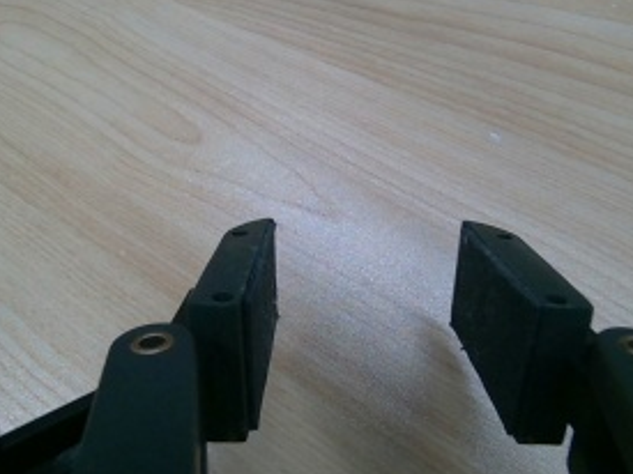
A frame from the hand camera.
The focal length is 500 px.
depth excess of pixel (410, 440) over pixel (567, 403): 3.1 centimetres
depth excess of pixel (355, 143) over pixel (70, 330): 2.4 centimetres
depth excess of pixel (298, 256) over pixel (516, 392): 5.4 centimetres
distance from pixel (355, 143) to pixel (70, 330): 9.0 centimetres
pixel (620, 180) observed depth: 13.4 centimetres
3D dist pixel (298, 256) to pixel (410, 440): 5.1 centimetres
